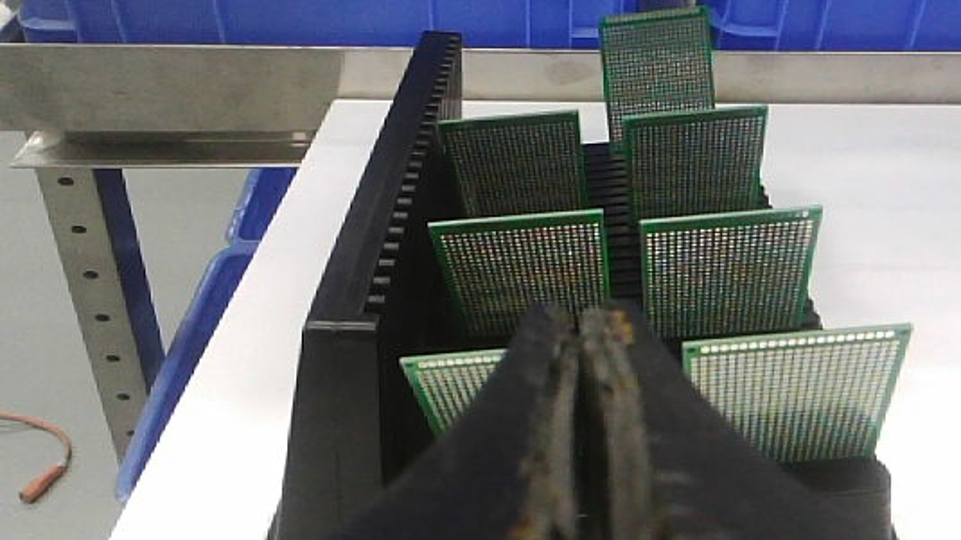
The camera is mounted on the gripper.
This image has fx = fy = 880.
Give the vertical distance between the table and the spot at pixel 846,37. 43 millimetres
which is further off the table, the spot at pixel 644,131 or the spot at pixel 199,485 the spot at pixel 644,131
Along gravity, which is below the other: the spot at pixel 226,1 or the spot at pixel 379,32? the spot at pixel 379,32
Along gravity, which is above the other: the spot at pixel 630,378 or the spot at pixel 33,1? the spot at pixel 630,378
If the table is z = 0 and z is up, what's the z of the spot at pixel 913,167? 0 millimetres
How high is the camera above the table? 254 millimetres
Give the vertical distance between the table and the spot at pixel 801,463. 36 millimetres
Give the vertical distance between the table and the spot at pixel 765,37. 43 millimetres
